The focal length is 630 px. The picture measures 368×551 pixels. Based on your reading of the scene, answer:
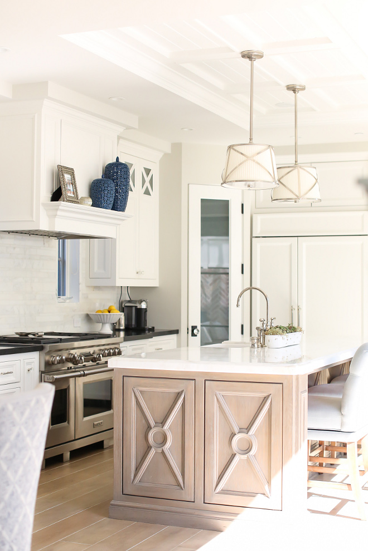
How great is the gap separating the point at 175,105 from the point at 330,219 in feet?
7.15

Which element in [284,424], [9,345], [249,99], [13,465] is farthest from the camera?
[249,99]

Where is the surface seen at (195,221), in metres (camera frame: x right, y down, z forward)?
(0.12, -0.53, 6.12)

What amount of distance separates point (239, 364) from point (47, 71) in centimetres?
229

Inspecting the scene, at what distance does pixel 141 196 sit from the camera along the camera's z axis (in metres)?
5.93

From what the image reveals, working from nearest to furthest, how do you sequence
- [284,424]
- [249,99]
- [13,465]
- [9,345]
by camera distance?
[13,465] → [284,424] → [9,345] → [249,99]

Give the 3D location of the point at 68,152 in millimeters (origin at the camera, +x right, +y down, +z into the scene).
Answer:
(-839, -892, 4566)

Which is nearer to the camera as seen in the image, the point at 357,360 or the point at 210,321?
the point at 357,360

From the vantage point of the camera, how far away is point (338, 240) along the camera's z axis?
6.17 m

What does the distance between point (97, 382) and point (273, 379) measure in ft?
6.65

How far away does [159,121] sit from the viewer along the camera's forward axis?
5.27 m

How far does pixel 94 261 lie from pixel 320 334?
234cm

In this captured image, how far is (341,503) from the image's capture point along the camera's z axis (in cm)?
363

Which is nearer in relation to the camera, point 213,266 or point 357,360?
point 357,360

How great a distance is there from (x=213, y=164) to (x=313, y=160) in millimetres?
1016

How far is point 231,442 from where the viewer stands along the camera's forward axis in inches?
125

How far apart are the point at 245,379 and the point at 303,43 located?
2222 millimetres

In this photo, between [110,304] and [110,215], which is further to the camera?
[110,304]

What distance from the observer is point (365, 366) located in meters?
3.28

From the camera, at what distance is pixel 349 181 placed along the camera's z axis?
6188 mm

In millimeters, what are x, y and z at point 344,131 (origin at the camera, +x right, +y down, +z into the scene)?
(1496, -1345, 5855)

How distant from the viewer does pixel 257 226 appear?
6.44 meters

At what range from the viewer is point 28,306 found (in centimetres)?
491
